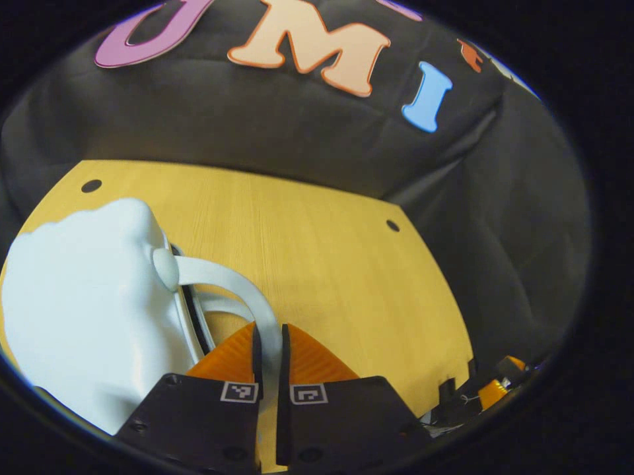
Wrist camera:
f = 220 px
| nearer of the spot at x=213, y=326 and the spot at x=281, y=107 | the spot at x=213, y=326 |
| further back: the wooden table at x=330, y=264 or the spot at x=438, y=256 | the spot at x=438, y=256 |
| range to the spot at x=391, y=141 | 0.50 m |
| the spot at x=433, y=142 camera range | 0.53 m |
